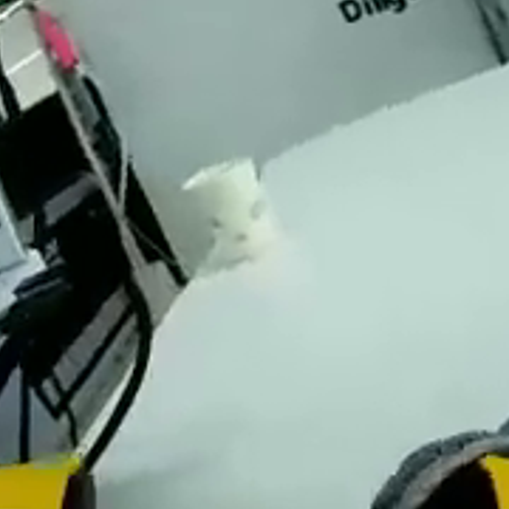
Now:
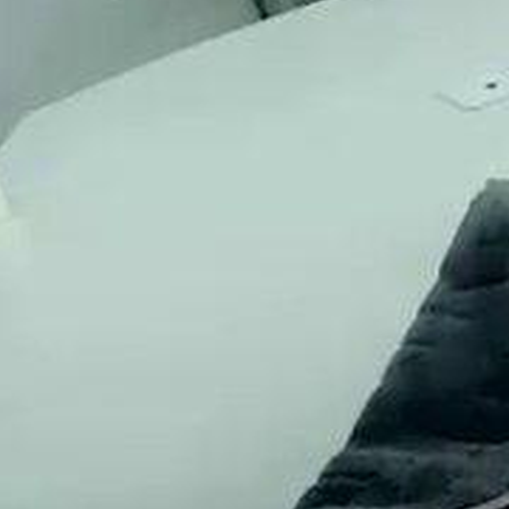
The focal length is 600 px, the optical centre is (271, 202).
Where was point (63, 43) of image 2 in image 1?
[304, 81]
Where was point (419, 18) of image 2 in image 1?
out of view
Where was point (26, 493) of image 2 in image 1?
[312, 506]
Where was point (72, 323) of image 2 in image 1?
[356, 351]
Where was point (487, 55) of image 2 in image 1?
out of view
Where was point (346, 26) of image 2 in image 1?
out of view
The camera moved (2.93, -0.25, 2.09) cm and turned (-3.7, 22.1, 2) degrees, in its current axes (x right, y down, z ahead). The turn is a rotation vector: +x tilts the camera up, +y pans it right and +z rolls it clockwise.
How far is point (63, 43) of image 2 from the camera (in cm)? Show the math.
Match in image 1: (304, 81)
Lens distortion: too large to triangulate
Depth by eye ≈ 238.4 cm
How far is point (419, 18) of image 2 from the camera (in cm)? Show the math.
Match in image 1: out of view, so can't triangulate
Depth by eye ≈ 63.8 cm
